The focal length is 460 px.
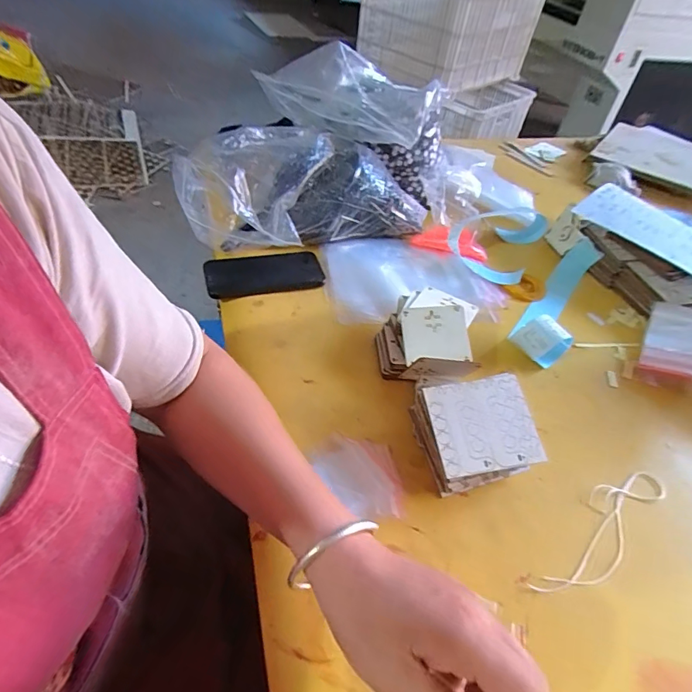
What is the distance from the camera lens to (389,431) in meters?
0.495

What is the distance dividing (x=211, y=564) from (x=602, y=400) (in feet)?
1.649

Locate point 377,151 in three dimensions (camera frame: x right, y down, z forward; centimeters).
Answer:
(5.2, -31.9, 75.0)

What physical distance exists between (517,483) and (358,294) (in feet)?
1.085

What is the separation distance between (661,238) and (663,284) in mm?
72

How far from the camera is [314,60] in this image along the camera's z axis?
2.515 feet

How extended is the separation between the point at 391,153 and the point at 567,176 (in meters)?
0.499

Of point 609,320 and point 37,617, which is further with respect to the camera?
point 609,320

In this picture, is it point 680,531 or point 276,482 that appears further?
point 680,531

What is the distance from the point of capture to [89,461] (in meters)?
0.282

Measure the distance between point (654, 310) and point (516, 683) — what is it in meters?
0.592

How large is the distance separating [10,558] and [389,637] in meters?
0.199

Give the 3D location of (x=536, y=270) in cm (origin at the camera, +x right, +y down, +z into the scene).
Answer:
(32.8, -13.0, 78.6)

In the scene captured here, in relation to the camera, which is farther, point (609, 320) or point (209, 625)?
point (609, 320)

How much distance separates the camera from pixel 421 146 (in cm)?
75.8

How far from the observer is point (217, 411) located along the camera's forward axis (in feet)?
1.179

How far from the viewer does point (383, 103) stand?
0.736m

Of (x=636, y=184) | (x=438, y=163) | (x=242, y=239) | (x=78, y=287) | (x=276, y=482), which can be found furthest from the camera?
(x=636, y=184)

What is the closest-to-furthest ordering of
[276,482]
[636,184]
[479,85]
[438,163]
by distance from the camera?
1. [276,482]
2. [438,163]
3. [636,184]
4. [479,85]

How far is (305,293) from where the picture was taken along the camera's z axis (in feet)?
2.126

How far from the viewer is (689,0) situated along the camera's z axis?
5.533 feet

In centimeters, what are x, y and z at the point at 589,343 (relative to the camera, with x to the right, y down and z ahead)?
(34.1, -0.4, 63.8)

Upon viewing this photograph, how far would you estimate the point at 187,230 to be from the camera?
7.361 ft
